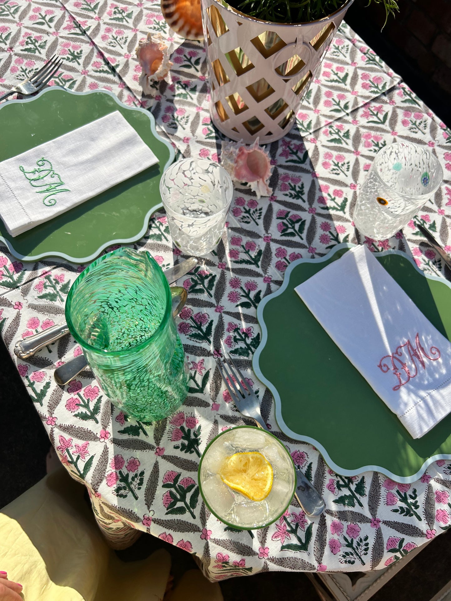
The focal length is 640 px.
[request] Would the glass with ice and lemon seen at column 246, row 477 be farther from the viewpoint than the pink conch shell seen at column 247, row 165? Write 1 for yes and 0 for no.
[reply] 0
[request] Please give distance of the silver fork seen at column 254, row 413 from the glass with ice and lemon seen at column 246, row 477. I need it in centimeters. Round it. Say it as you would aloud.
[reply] Eight centimetres
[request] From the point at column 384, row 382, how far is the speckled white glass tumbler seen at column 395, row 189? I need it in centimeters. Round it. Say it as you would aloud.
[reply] Twenty-two centimetres
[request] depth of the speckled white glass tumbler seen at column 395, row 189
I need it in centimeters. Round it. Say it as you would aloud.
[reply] Seventy-two centimetres
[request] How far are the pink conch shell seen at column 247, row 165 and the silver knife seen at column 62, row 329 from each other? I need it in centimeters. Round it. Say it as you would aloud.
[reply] Twenty-eight centimetres
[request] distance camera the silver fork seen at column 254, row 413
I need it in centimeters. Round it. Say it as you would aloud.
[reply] Sixty-four centimetres
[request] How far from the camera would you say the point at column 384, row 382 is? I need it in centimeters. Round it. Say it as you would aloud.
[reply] Sixty-six centimetres
